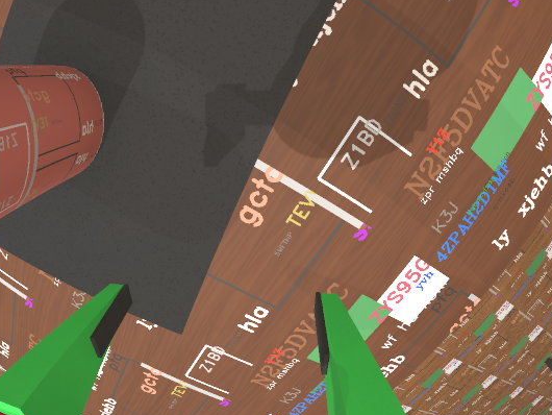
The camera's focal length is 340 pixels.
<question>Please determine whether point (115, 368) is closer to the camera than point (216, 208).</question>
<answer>no</answer>
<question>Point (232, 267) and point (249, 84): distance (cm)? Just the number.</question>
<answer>11.7</answer>
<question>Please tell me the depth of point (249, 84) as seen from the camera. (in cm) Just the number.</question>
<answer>18.4</answer>
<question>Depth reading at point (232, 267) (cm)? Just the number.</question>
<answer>22.3</answer>
